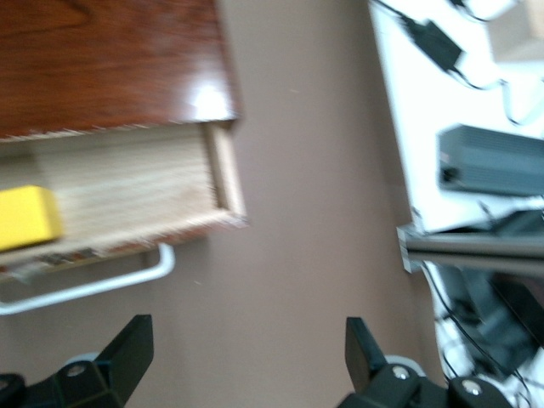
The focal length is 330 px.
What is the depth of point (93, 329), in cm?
44.4
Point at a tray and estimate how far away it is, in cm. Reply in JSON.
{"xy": [127, 183], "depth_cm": 36.2}
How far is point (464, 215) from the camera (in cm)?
64.8
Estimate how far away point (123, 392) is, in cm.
11.9
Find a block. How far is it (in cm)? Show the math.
Position in the image: (26, 218)
Endpoints: (21, 187), (32, 244)
Apparent size = √((32 − 21)² + (244 − 187)²) = 58 px
True size ≈ 5.2 cm
Depth = focal length × true size / apparent size = 330 × 5.2 / 58 = 29.6 cm
